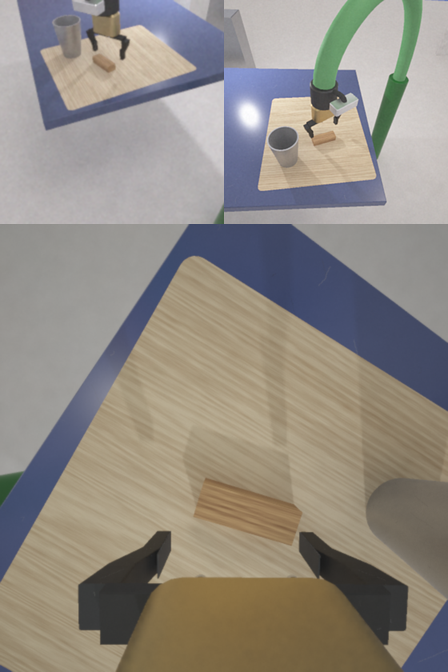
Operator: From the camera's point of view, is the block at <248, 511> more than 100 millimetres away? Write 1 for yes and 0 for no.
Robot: 1
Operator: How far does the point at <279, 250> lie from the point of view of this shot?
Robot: Somewhere near 168 millimetres.
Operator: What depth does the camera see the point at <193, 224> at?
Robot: 166 millimetres, roughly.
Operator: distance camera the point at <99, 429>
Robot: Close to 174 millimetres.
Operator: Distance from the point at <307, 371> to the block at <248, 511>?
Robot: Best guess: 115 millimetres.
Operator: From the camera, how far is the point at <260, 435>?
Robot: 175 millimetres.
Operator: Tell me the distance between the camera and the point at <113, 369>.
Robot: Depth: 172 millimetres.
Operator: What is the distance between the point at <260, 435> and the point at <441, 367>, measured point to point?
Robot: Roughly 150 millimetres.
